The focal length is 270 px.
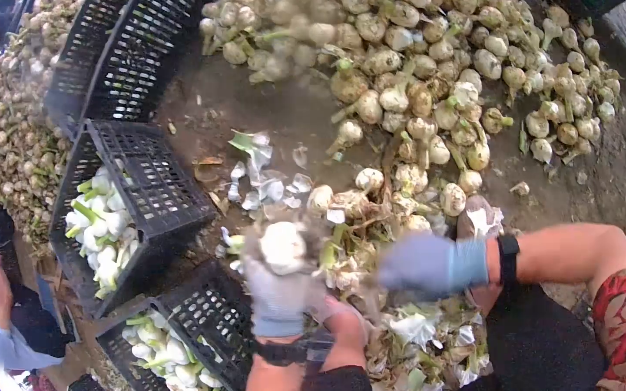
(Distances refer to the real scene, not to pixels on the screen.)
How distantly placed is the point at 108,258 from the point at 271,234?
1.377ft

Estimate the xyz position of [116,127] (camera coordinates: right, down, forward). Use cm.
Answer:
(-41.5, -14.8, 44.4)

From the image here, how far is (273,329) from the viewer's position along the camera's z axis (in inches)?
12.47

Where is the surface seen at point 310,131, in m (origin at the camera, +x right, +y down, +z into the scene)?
(-0.004, -0.128, 0.526)

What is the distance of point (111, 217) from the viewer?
1.432 ft

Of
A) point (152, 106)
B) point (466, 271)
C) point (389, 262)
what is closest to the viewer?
point (466, 271)

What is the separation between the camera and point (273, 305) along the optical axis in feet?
1.04

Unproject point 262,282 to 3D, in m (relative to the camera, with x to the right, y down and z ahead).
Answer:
(-0.062, 0.108, 0.316)

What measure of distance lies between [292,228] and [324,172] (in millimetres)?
231

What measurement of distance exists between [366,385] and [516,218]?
1.482 ft

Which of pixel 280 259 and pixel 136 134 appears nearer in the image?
pixel 280 259

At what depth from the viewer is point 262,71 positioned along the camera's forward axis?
0.49m

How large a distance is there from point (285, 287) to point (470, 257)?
0.762 feet

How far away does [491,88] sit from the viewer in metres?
0.43

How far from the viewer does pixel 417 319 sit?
47.2 centimetres

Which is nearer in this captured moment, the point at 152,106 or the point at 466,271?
the point at 466,271

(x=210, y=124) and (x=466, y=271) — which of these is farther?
(x=210, y=124)

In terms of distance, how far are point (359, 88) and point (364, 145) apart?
12.1 cm

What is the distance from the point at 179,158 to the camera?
0.60 m

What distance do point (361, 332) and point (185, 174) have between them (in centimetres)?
52.2

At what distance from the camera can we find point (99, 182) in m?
0.46

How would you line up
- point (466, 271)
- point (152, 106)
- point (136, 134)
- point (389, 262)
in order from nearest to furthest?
point (466, 271) < point (389, 262) < point (136, 134) < point (152, 106)

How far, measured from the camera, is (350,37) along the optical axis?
1.342 feet
